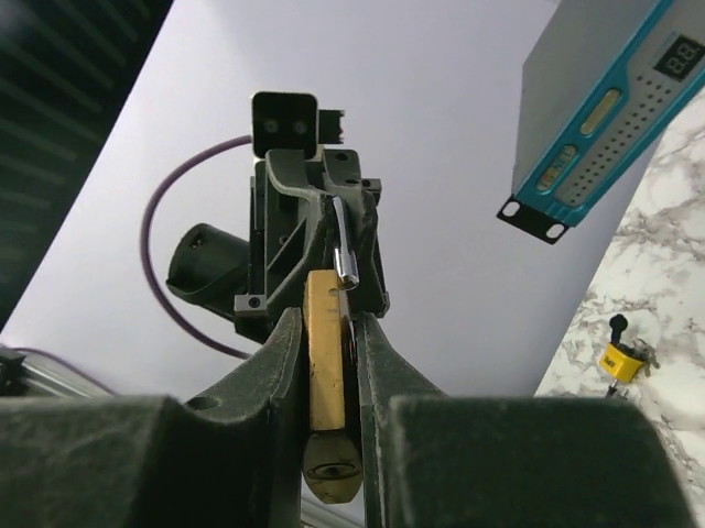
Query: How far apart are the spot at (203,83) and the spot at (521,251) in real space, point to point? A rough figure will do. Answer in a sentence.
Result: The actual distance between the spot at (203,83) and the spot at (521,251) is close to 0.7 m.
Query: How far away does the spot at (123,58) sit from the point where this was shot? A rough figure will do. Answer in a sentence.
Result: The distance from the camera to the spot at (123,58) is 2.5 m.
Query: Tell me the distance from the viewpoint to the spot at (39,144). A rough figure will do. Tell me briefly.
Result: The scene depth at the spot at (39,144) is 2.3 m.
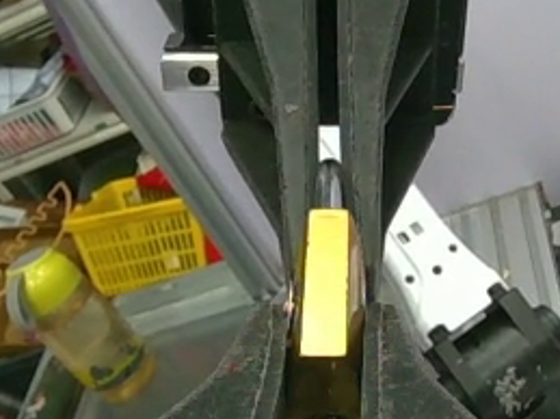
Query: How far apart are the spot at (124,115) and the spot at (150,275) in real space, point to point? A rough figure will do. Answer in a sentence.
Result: The actual distance between the spot at (124,115) and the spot at (150,275) is close to 1.3 m.
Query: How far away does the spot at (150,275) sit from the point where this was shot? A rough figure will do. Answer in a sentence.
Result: The distance from the camera to the spot at (150,275) is 2.1 m.
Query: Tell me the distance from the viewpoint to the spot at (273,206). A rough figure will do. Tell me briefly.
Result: The scene depth at the spot at (273,206) is 0.2 m.
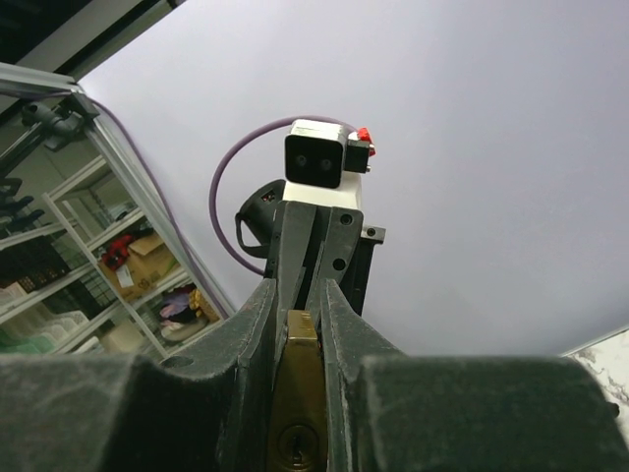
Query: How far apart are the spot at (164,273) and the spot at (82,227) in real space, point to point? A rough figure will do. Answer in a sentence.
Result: The actual distance between the spot at (164,273) and the spot at (82,227) is close to 0.6 m.
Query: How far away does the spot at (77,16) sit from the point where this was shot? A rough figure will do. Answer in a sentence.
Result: The distance from the camera to the spot at (77,16) is 2.6 m.
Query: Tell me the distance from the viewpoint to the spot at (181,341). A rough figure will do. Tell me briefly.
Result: The scene depth at the spot at (181,341) is 2.4 m.
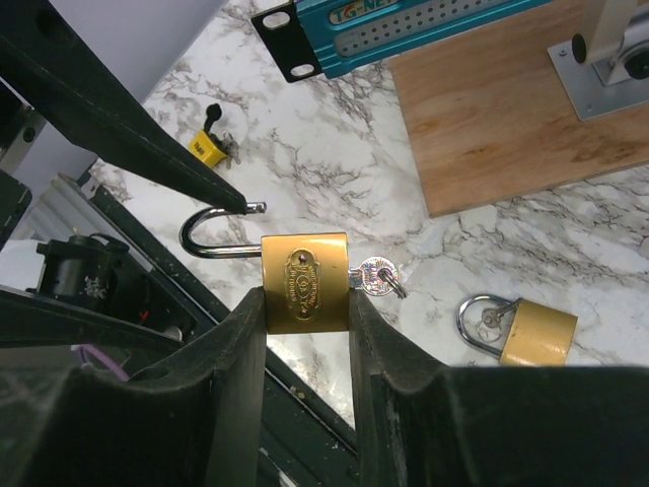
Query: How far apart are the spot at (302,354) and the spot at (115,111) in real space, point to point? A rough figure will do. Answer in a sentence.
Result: The actual distance between the spot at (302,354) and the spot at (115,111) is close to 0.4 m.
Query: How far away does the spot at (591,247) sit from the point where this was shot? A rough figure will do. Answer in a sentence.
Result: The distance from the camera to the spot at (591,247) is 0.4 m.
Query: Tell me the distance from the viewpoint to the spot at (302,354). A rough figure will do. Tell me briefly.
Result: The scene depth at the spot at (302,354) is 0.4 m.
